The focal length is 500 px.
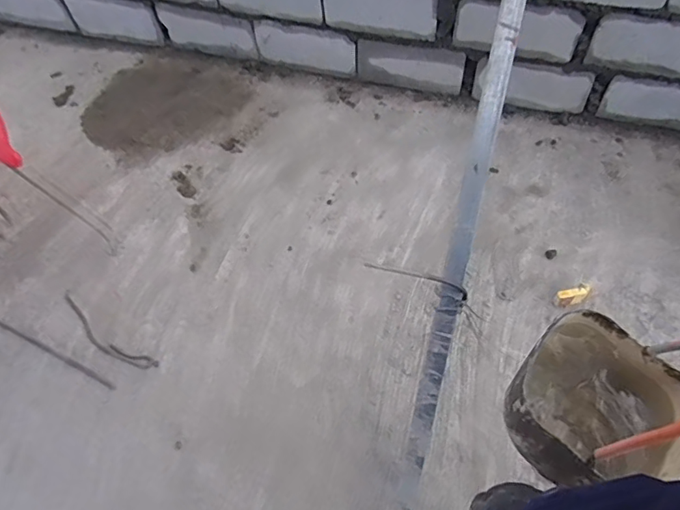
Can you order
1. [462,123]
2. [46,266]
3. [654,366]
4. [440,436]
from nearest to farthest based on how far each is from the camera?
[654,366] → [440,436] → [46,266] → [462,123]

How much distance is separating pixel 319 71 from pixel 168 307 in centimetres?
103.5

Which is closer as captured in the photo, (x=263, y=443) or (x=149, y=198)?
(x=263, y=443)

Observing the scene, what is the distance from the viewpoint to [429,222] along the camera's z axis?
159.0cm

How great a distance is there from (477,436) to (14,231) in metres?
1.529

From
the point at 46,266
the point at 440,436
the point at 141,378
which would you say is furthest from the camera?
the point at 46,266

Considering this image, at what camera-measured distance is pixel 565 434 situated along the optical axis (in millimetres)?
856

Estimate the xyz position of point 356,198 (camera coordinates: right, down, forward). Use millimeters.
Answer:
(55, -188, 1658)

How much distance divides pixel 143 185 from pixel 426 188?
95.0cm

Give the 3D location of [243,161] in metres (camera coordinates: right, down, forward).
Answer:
(-0.334, -0.325, 1.761)

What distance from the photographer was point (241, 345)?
1429 millimetres

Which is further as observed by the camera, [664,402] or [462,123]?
[462,123]

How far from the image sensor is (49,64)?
2.039 meters

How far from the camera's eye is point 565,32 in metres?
1.515

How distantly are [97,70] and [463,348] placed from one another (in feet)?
5.667

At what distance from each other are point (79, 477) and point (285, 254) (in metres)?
0.795

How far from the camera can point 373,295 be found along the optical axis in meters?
1.474

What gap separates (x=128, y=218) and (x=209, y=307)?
43.5 cm

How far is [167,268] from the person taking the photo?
1554 millimetres

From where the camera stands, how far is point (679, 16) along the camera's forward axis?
1404 mm

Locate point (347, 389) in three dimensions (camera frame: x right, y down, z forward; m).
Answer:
(0.022, 0.365, 1.347)

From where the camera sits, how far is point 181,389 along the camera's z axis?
1.379 m
